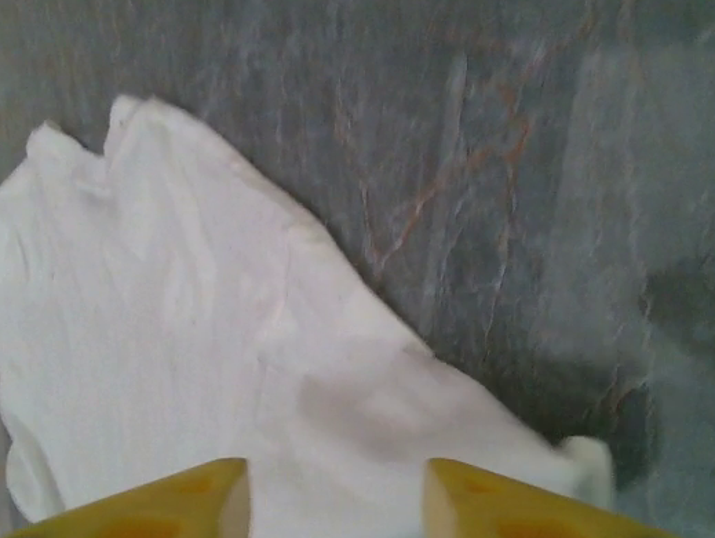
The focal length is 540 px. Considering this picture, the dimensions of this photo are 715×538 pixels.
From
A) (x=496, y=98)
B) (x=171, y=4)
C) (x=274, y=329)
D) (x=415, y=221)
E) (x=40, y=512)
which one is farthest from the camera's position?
(x=40, y=512)

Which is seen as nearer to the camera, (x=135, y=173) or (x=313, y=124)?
(x=313, y=124)

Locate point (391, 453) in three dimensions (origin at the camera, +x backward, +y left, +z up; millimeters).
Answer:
(-201, -13, -69)

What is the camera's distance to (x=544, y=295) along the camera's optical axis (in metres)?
0.18

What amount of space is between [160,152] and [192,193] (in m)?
0.04

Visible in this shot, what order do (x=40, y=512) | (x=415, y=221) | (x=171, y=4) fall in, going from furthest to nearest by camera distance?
1. (x=40, y=512)
2. (x=171, y=4)
3. (x=415, y=221)

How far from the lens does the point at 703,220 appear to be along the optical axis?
15.0 cm

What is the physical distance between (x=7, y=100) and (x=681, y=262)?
1.776 ft

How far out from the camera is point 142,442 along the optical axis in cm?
38.1

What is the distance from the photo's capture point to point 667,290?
0.16 m

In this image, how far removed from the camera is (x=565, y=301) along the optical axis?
17.6cm

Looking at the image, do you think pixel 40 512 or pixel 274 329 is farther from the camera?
pixel 40 512

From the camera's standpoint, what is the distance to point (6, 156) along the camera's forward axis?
1.627ft

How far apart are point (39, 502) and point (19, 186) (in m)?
0.34

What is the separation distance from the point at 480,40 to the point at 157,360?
27.9cm

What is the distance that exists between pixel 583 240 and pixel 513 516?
0.386 ft

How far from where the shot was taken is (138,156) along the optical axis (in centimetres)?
33.7

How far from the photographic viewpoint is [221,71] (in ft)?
0.90

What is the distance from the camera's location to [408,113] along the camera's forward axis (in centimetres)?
20.6

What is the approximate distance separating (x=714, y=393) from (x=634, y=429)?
25 millimetres

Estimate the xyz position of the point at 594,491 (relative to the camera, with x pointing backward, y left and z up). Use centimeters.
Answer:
(-16.4, -7.2, -6.8)

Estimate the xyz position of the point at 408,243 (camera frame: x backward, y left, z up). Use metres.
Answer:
(-0.213, -0.020, 0.010)

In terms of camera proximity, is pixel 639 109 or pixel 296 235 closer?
pixel 639 109
